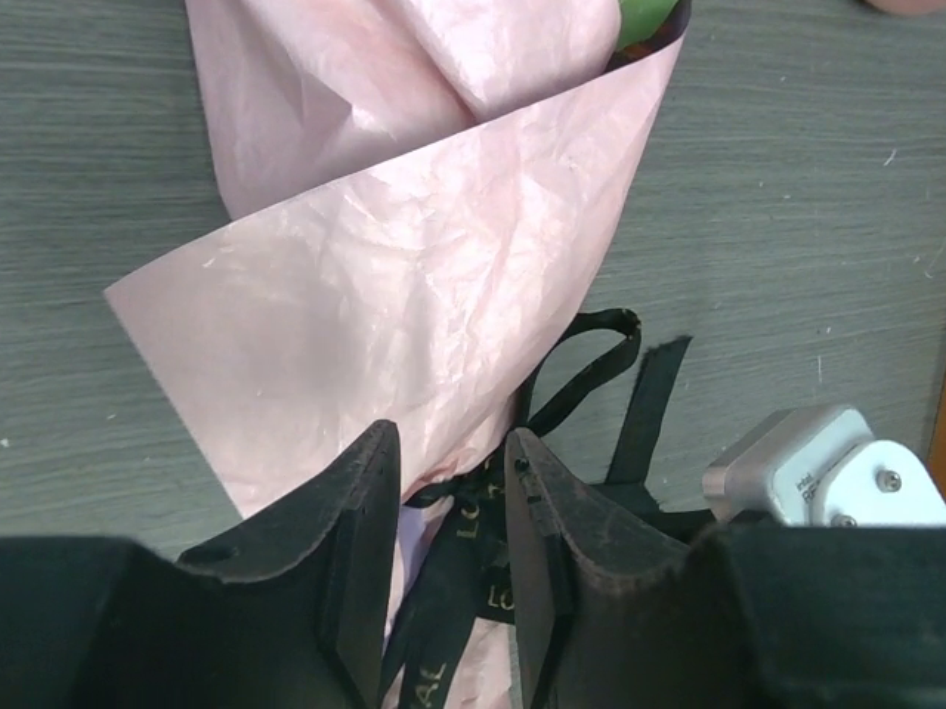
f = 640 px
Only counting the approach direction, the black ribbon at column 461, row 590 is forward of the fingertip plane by 0.5 cm.
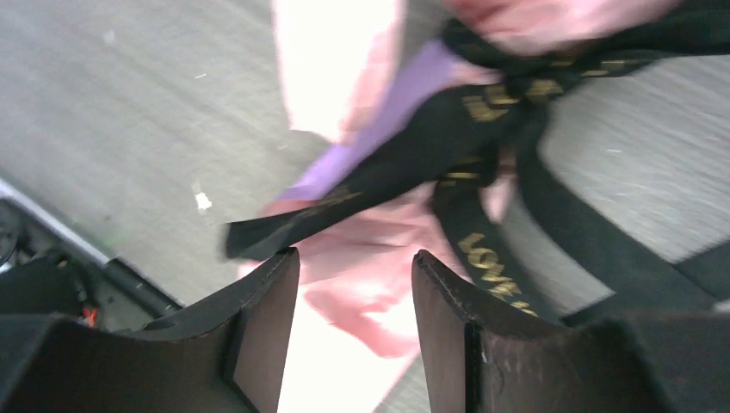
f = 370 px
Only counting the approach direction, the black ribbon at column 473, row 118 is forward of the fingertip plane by 1.6 cm.
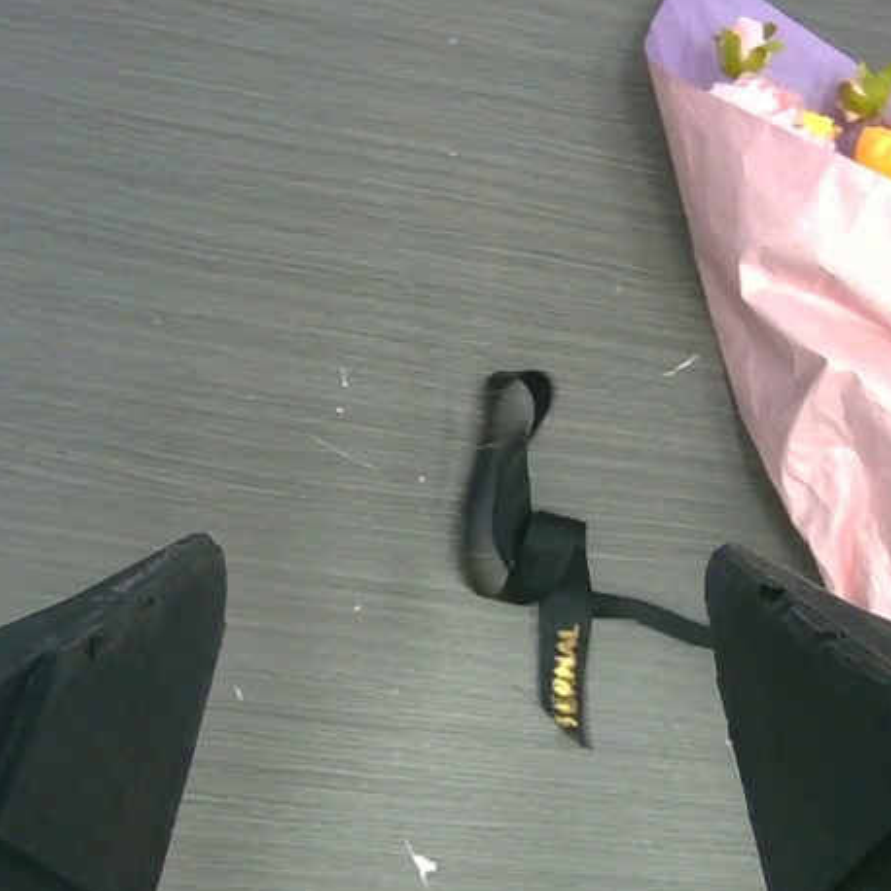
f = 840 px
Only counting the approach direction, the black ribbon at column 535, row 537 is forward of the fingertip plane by 16.6 cm.
